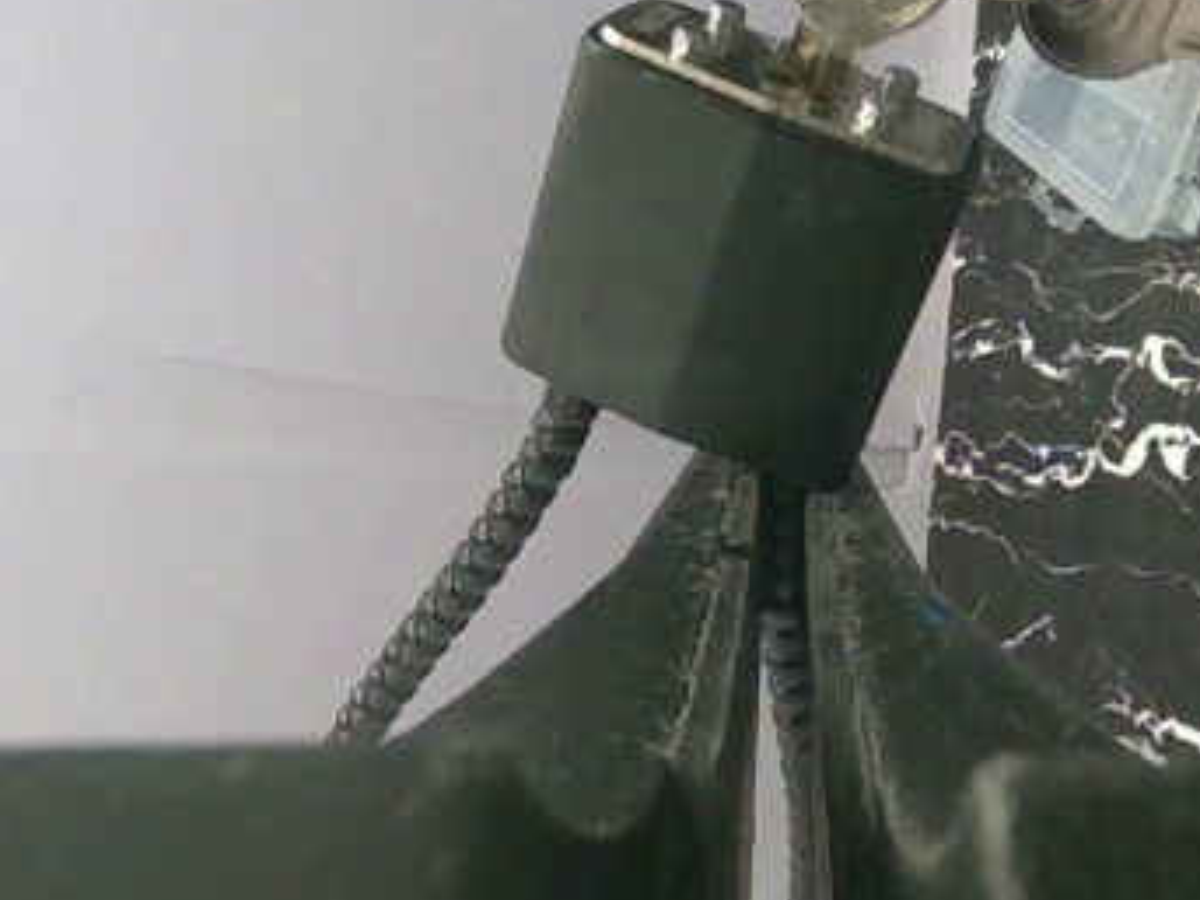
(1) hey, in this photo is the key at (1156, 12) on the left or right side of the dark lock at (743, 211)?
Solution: right
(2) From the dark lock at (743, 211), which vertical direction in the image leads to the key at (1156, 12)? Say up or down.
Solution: up
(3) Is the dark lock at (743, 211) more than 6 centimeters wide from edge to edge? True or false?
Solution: false
